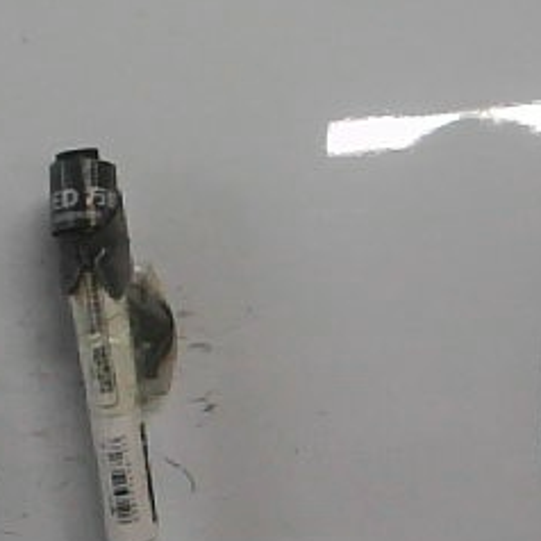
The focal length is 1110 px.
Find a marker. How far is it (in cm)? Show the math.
Position in the image: (119, 310)
Endpoints: (89, 149), (158, 534)
Size in the image = sqrt((158 - 89)^2 + (534 - 149)^2) = 391 px
Actual size: about 11.4 cm
Distance = focal length * actual size / size in the image = 1110 * 11.4 / 391 = 32.4 cm
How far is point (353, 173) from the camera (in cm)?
35.3
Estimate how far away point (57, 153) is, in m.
0.33
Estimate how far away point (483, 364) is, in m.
0.35
